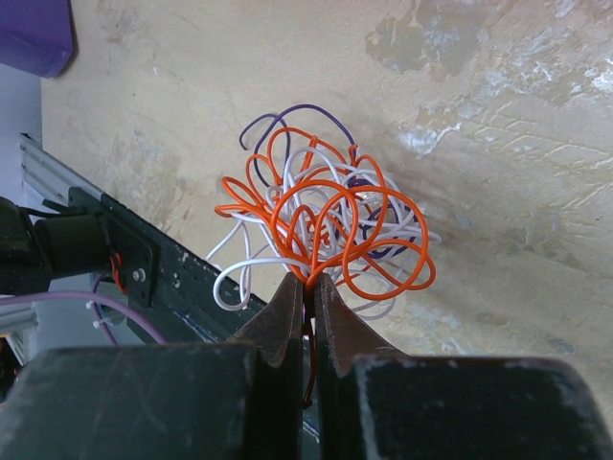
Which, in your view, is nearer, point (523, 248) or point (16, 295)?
point (523, 248)

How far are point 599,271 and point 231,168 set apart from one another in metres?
0.23

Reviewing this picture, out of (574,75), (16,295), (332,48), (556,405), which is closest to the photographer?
(556,405)

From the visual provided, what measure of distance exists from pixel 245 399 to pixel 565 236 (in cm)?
17.0

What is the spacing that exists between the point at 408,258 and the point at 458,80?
9.3 cm

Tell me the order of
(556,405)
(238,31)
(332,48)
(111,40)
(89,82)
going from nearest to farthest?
(556,405), (332,48), (238,31), (111,40), (89,82)

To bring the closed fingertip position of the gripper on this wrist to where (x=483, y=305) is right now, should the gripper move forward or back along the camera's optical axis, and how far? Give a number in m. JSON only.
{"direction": "forward", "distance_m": 0.037}

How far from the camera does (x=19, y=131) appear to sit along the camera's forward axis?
22.51 inches

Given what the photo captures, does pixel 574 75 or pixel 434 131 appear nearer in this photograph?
pixel 574 75

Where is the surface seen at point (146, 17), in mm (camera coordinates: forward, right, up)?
(331, -150, 194)

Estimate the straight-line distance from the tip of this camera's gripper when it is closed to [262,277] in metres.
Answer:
0.14

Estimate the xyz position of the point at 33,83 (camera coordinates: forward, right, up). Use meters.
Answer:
(0.547, -0.413, 0.223)

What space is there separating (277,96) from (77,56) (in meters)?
0.32

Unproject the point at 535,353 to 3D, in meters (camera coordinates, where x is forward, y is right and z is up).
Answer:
(0.033, 0.020, -0.010)

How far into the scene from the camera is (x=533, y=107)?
161 mm

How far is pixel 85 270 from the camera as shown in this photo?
0.39 metres

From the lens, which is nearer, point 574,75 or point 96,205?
point 574,75

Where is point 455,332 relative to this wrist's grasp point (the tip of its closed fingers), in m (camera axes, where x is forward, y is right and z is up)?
(0.048, 0.076, -0.033)

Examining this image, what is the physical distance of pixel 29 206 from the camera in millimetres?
592

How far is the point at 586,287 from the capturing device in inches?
6.24

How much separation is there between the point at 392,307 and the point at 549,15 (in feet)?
0.50

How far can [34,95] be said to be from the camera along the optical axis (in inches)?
21.88

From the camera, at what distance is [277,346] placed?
0.252ft

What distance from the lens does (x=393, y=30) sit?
19.5cm

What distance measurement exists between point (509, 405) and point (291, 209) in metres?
0.14

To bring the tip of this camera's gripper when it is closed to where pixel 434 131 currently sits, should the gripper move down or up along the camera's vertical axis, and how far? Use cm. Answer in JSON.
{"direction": "up", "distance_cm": 7.0}

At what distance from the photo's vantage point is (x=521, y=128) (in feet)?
0.54
